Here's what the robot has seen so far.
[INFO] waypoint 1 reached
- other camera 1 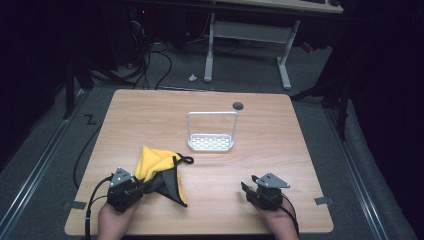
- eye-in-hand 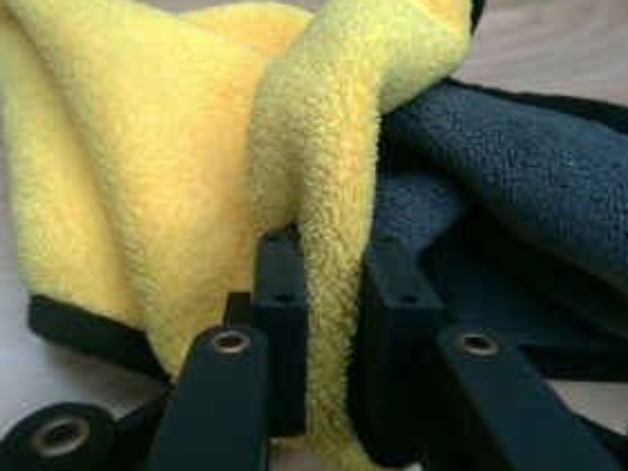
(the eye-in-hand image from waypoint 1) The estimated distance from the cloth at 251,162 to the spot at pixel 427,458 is 7.0 centimeters.
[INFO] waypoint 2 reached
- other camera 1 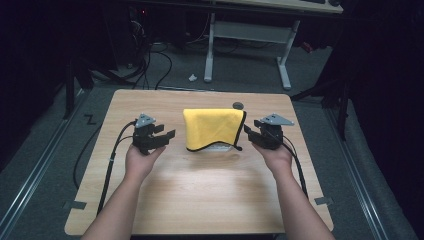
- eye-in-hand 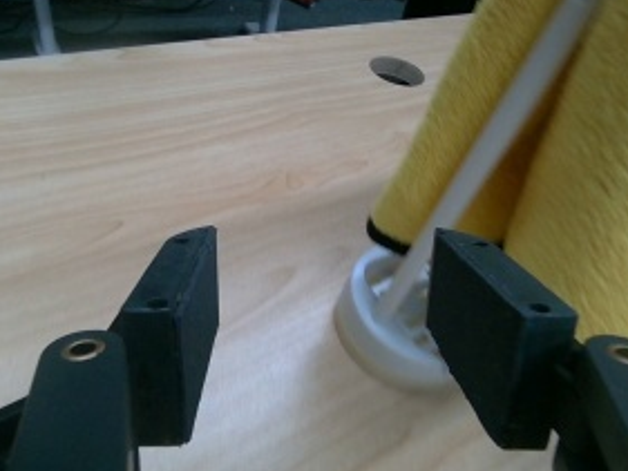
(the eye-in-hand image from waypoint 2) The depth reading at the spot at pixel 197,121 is 31.8 centimeters.
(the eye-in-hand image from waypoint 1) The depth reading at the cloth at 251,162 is 11.0 centimeters.
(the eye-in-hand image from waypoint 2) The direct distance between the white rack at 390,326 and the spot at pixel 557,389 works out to 13.5 centimeters.
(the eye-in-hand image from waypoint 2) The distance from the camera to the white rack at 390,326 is 20.7 centimeters.
